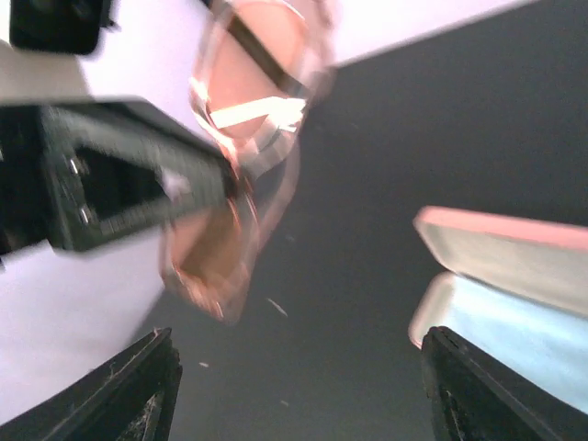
Query: Which way is the light blue cloth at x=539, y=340 from the fingertips, left or right, and how far? In millimeters, please. A rough figure will do. Don't use digits.
Result: One hundred sixty-five millimetres right
Query: Distance the end effector must still advance to come level with the light blue cloth? In millimeters, please. A rough figure will do. Don't use digits.
Result: One hundred fourteen millimetres
